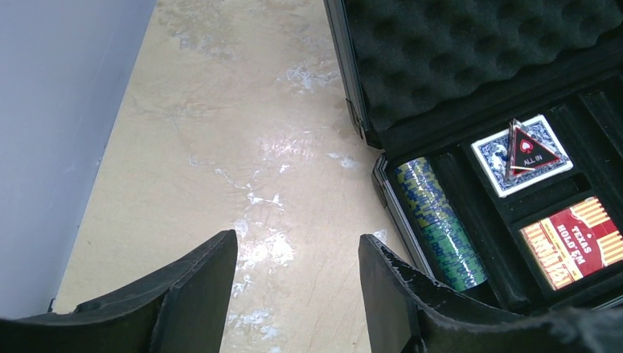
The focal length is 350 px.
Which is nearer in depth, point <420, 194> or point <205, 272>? point <205, 272>
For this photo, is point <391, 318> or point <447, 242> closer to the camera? point <391, 318>
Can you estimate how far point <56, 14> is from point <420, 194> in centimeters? 41.7
